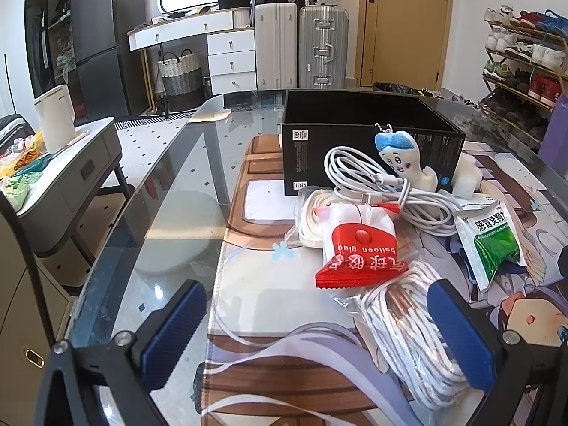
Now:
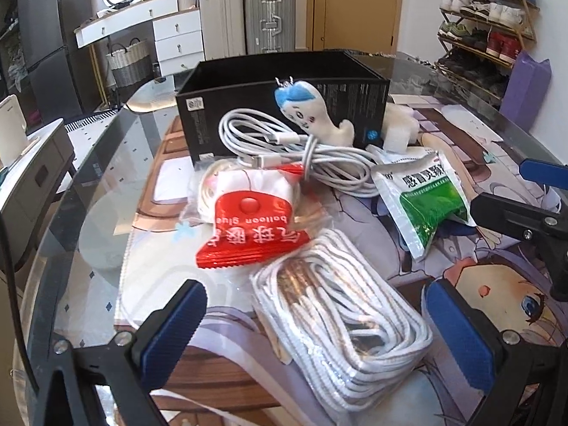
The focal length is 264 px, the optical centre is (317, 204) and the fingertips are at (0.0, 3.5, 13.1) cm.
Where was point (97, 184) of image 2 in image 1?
[167, 190]
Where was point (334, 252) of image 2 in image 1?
[426, 281]
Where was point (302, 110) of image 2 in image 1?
[401, 157]
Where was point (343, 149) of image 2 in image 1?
[432, 195]
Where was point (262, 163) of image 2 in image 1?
[368, 200]
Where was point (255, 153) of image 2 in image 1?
[360, 190]
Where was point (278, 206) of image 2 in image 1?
[387, 239]
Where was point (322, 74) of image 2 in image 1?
[410, 123]
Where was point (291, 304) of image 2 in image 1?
[397, 321]
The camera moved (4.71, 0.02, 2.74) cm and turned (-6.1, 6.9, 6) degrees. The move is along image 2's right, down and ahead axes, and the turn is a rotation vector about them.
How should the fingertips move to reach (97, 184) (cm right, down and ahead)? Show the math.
In image 1: (167, 190)
Lens distortion: too large to triangulate
Depth by eye ≈ 20.9 cm
Right of the camera ≈ -23.7 cm
Down from the camera ≈ -2.1 cm
Offset = (right, down, depth) − fingertips = (-23.7, -2.1, 20.9) − (0.0, 3.5, 13.1) = (-23.7, -5.6, 7.8) cm
Between the fingers? no
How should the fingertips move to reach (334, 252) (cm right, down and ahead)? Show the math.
In image 1: (426, 281)
Lens distortion: too large to triangulate
Depth by eye ≈ 14.3 cm
Right of the camera = (x − centre x) × depth / focal length = (334 − 317) × 14.3 / 264 = 0.9 cm
Down from the camera = (y − centre y) × depth / focal length = (252 − 204) × 14.3 / 264 = 2.6 cm
Offset = (right, down, depth) − fingertips = (0.9, 2.6, 14.3) − (0.0, 3.5, 13.1) = (0.9, -0.9, 1.2) cm
Between the fingers? maybe
